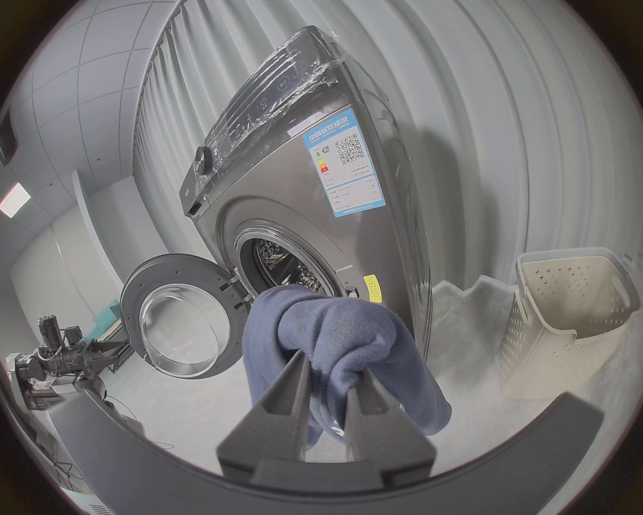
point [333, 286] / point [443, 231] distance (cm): 62.0
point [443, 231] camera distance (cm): 64.6
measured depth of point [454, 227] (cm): 58.6
